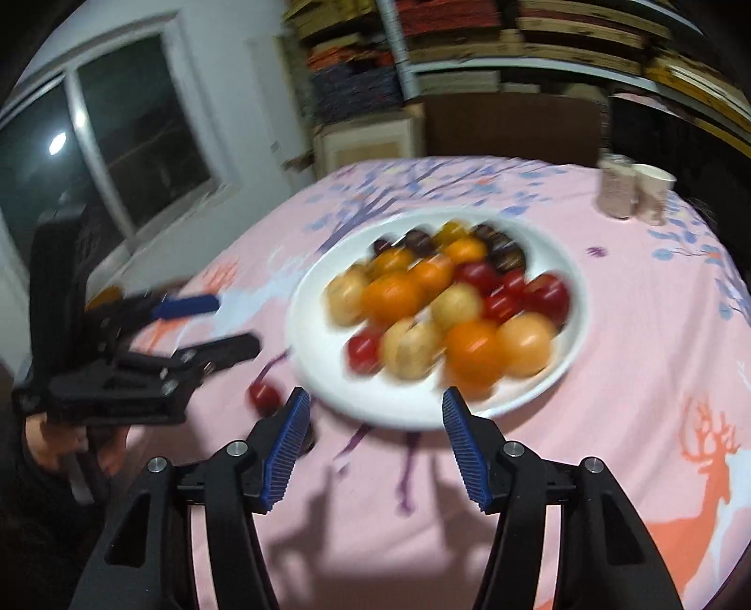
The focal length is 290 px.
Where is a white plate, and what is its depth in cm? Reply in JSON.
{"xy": [384, 401], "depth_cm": 19.4}
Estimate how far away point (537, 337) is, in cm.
16.5
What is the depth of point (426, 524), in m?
0.14
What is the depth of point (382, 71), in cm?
108.3
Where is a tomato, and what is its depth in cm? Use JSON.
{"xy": [364, 361], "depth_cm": 20.2}
